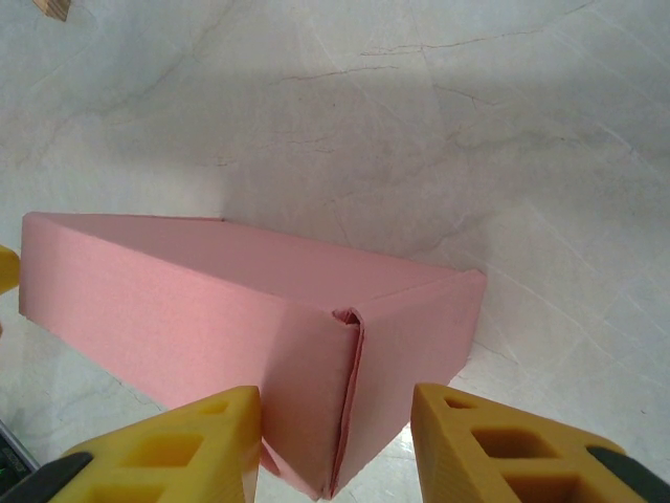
Question: how far from the salmon-pink cardboard paper box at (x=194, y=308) are the gripper tips right now
Answer in cm. Write numbers in words.
Answer: Four centimetres.

